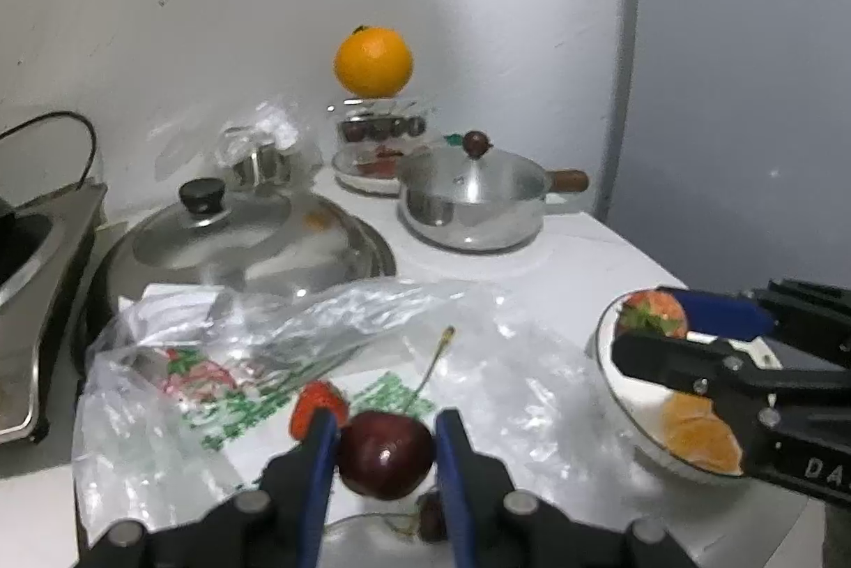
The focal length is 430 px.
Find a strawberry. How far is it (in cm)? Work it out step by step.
Position in the image: (317, 395)
Endpoints: (291, 416), (343, 397)
Size in the image = √((343 − 291)² + (416 − 397)²) = 55 px
Actual size ≈ 3.4 cm
Depth = focal length × actual size / size in the image = 430 × 3.4 / 55 = 26.6 cm
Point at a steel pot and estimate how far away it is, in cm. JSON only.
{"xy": [472, 197], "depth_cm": 37.7}
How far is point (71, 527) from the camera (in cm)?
19.4
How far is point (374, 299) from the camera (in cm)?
26.6
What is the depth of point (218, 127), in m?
0.538
